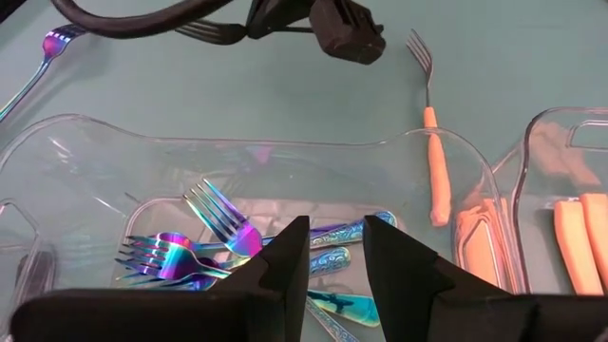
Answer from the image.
Prompt: If the slim iridescent utensil at (62, 34) is dragged toward the orange-handled utensil at (438, 165), which side of the slim iridescent utensil at (62, 34) trails, left or right?
[1] left [2] right
Response: 1

Prompt: If this image had been mistakenly mirrored left-to-right, on which side of the slim iridescent utensil at (62, 34) would the orange-handled utensil at (438, 165) appear, left or right?
[1] right [2] left
Response: 2

